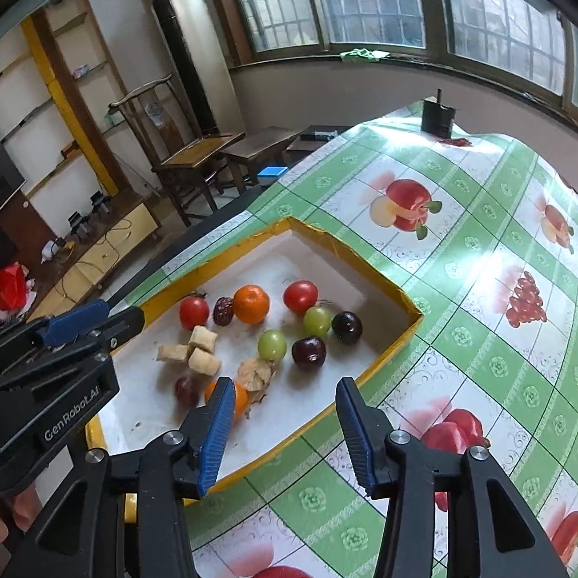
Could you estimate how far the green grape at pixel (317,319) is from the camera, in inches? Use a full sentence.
From where the picture was taken, the green grape at pixel (317,319) is about 9 in away.
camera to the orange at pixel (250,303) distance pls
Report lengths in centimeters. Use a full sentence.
The orange at pixel (250,303) has a depth from the camera of 25 cm.
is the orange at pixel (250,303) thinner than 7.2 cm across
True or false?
True
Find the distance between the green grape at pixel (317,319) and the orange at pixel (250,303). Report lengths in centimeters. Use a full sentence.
The distance separating the green grape at pixel (317,319) and the orange at pixel (250,303) is roughly 6 cm.
